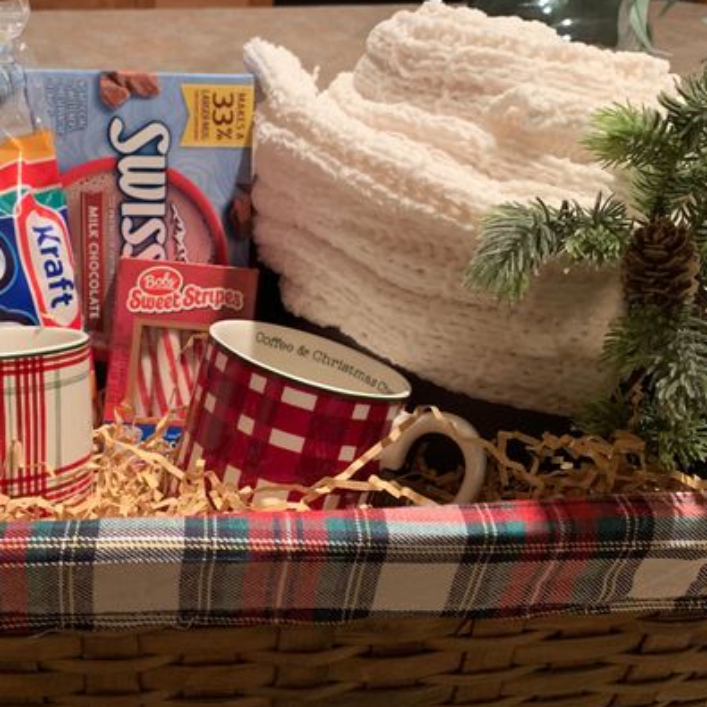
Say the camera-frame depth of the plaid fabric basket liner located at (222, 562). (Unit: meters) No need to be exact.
0.43 meters
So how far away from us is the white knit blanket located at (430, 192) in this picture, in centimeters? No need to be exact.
54 centimeters
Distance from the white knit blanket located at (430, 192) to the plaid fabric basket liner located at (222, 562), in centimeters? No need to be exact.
19 centimeters
